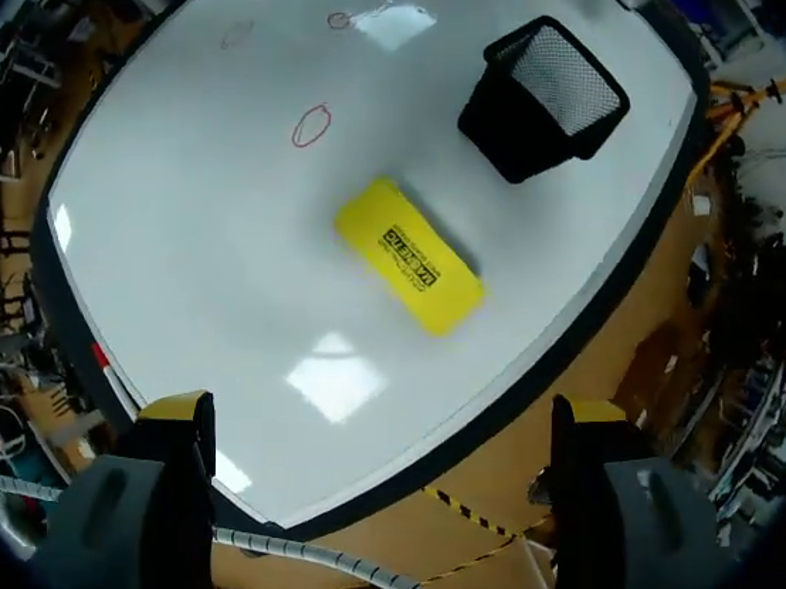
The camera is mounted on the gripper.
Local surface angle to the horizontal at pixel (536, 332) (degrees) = 0
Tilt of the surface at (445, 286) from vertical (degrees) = 89
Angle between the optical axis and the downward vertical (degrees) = 8
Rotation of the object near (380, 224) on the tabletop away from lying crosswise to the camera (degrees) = 48
